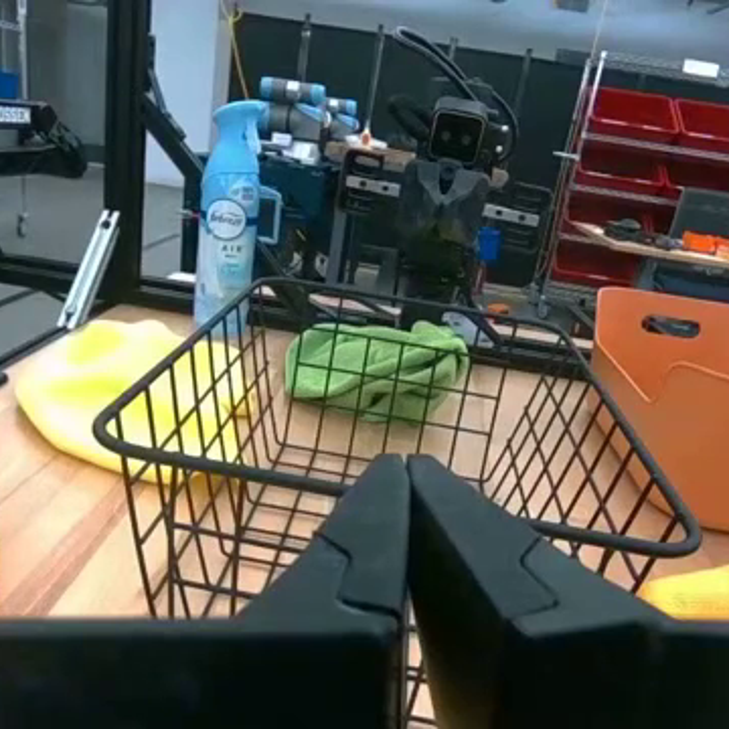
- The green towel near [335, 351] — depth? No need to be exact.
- That's 57 cm.
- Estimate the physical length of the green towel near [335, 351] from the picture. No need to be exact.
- Approximately 15 cm.
